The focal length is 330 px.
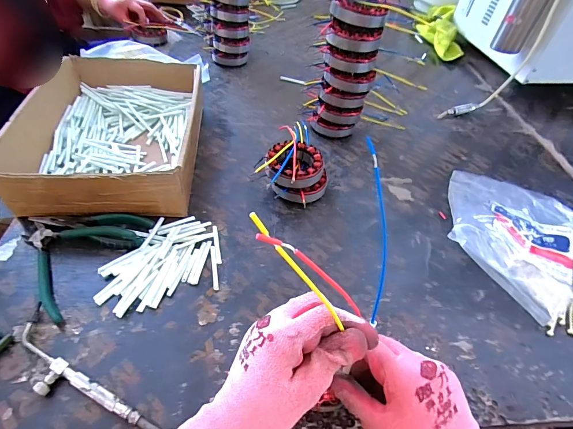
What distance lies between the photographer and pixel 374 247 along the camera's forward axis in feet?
1.526

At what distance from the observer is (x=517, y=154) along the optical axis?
64.9 centimetres

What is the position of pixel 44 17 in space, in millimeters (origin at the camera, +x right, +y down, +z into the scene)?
(-621, -506, 804)

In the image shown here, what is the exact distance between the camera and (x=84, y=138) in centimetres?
53.0

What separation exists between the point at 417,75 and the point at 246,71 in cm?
45.0

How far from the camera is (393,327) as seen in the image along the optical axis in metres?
0.390

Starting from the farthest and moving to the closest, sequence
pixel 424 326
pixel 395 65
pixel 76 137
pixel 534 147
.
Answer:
pixel 395 65 → pixel 534 147 → pixel 76 137 → pixel 424 326

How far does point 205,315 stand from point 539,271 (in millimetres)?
433

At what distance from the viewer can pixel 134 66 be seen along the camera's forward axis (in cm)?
59.5

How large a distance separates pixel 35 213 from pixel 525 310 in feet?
2.120

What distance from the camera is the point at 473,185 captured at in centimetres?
57.7

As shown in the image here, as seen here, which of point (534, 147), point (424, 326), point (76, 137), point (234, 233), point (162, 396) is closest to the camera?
point (162, 396)

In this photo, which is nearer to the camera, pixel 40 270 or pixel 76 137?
pixel 40 270

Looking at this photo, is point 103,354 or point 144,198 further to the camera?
point 144,198

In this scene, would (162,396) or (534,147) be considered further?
(534,147)

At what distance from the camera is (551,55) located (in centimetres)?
72.6

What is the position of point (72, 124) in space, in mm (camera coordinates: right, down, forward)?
(-366, -154, 538)

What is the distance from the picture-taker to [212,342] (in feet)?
1.171

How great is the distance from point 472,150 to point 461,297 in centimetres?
34.7

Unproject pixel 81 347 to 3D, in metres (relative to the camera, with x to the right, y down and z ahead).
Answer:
(-0.219, 0.142, 0.336)

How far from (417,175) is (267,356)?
18.76 inches

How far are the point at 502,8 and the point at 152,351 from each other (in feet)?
3.417

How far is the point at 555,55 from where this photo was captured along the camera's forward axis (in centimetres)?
72.7
